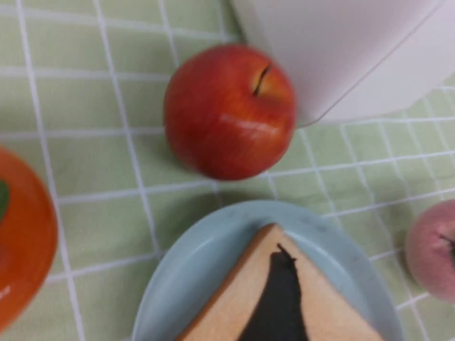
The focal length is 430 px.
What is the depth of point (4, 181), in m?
0.180
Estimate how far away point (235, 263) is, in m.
0.273
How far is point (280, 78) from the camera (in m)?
0.247
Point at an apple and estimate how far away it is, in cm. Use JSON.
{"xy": [229, 111], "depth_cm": 22.4}
